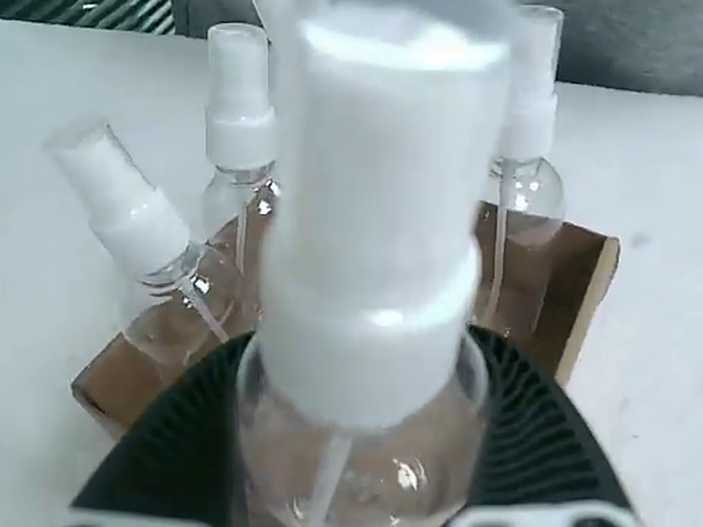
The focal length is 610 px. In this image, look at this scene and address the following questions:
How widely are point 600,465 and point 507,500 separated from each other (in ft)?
0.050

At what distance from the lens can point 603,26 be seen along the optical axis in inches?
13.75

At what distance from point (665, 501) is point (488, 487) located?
179 millimetres

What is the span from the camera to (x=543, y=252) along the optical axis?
22.3cm

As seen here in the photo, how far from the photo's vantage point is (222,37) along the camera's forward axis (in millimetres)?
181

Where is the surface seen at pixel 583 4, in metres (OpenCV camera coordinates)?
(0.132, -0.147, 0.343)

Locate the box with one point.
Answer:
[576, 290]

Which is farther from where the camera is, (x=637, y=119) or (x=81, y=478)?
(x=637, y=119)

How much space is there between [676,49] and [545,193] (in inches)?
8.30

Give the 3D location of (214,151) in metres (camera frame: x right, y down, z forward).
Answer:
(-0.044, -0.036, 0.197)

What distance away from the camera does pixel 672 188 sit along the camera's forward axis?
1.059 feet

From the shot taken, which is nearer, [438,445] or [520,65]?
[438,445]

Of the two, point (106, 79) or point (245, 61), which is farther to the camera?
point (106, 79)

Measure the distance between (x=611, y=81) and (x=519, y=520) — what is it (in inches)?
14.16

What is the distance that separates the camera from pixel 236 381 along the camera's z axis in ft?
0.359

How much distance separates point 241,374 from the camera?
11.0 cm

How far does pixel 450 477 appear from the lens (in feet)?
0.334

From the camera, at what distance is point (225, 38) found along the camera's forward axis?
181mm
